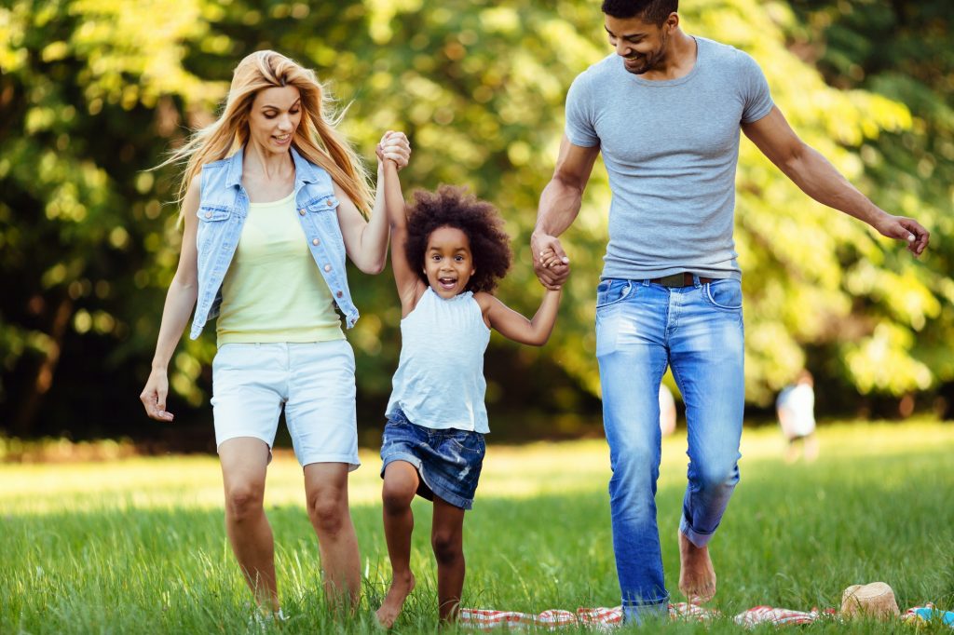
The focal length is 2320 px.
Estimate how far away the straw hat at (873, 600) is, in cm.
861.7
